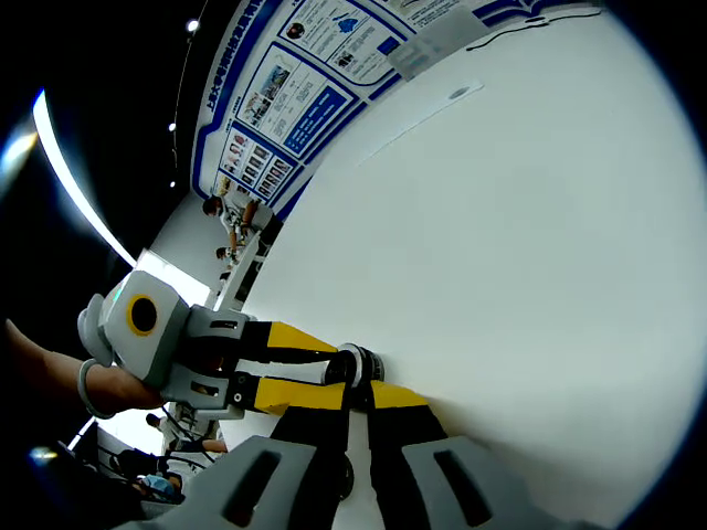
[request] Give me the depth of the point at (491, 101).
[reply] roughly 19.0 cm
[request] From the camera, how far is the point at (397, 135)?
[reply] roughly 36.2 cm
[request] Tell me how far into the scene the point at (299, 462) sits, measured from the camera.
[reply] roughly 4.8 cm
